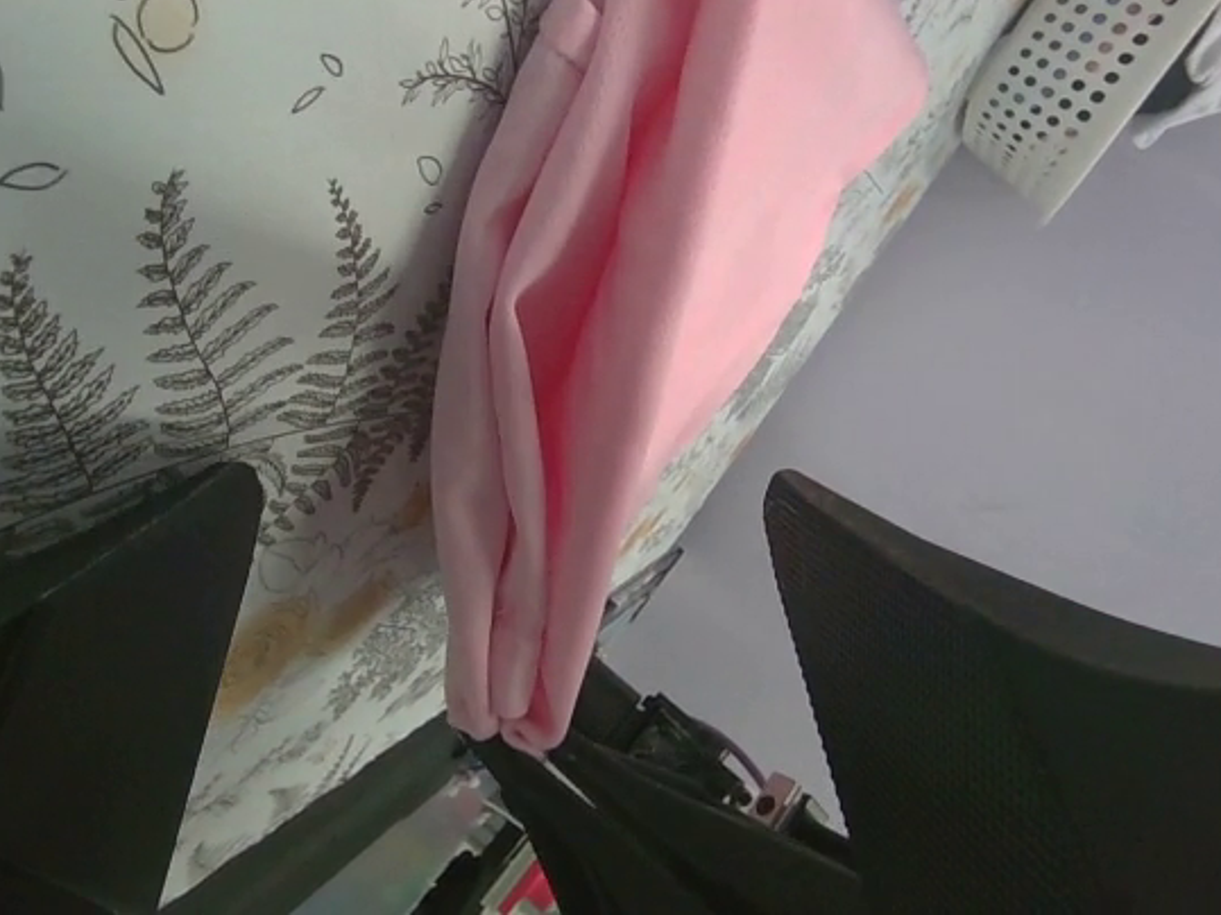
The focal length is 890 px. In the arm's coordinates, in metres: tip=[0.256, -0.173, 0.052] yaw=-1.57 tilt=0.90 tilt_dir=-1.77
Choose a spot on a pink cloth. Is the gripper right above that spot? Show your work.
Pink cloth: pixel (703, 98)
Spot straight below the gripper: (345, 366)
Error right in the picture ~ 0.063 m
Error up in the picture ~ 0.035 m
Picture right, in the arm's axes = (cos(yaw), sin(yaw)) = (cos(-1.57), sin(-1.57)) = (0.001, -1.000)
Picture up, in the arm's axes = (-sin(yaw), cos(yaw)) = (1.000, 0.001)
Move = error right * picture right + error up * picture up = 0.063 * (0.001, -1.000) + 0.035 * (1.000, 0.001) = (0.035, -0.063) m
Target = tip + move = (0.256, -0.173) + (0.035, -0.063) = (0.291, -0.236) m
Length of the move = sqrt(0.035**2 + (-0.063)**2) = 0.072 m
Lined up (within 0.02 m)? 0.072 >= 0.02, so no
